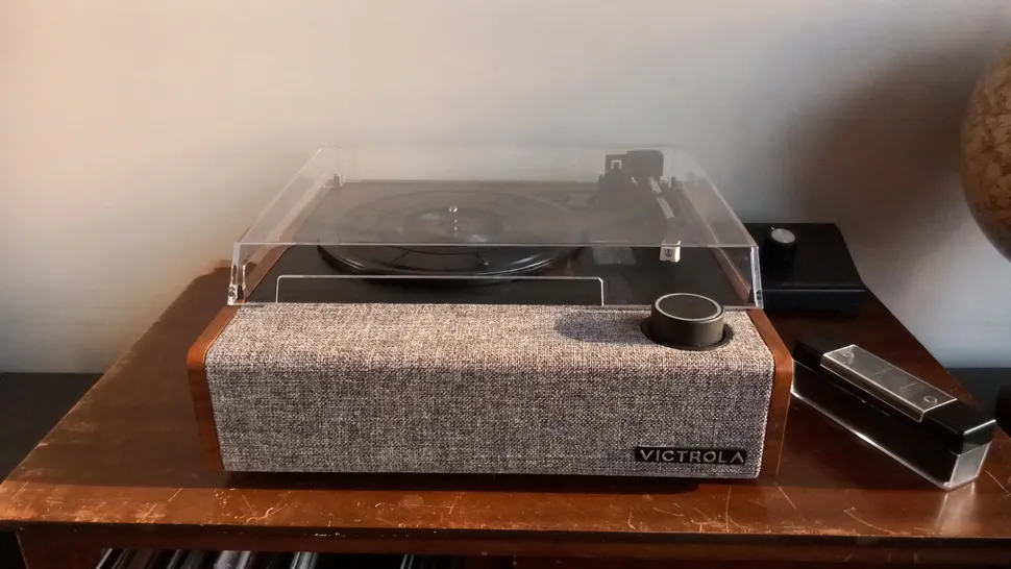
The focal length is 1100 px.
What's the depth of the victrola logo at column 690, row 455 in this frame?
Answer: 0.68m.
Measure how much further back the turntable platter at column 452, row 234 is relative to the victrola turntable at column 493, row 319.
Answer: 0.11m.
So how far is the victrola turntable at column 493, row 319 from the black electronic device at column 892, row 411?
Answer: 0.27m.
